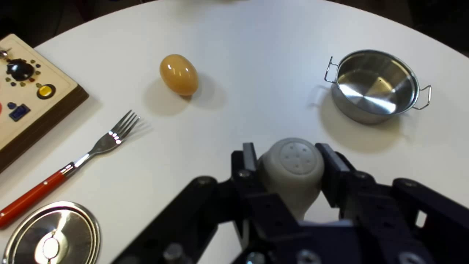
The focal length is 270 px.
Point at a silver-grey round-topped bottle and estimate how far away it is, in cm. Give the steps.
Location: (293, 177)
Opposite edges: (271, 147), (318, 195)
Apparent span = √((318 − 271)² + (195 − 147)²) = 67 px
Actual span ≈ 3.4 cm
Depth = focal length × actual span ÷ apparent span = 270 × 3.4 ÷ 67 = 13.7 cm
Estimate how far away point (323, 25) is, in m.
0.427
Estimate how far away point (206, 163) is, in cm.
32.7
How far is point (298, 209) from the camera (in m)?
0.141
